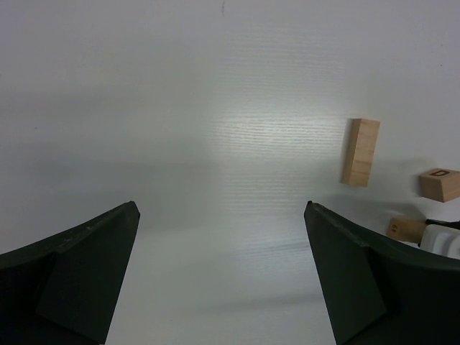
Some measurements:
> With the gripper at the image centre, which of its sides is less likely to bump the wood blocks, left or right?
left
> To back away from the wood blocks, should the gripper move toward the right or left side of the image?
left
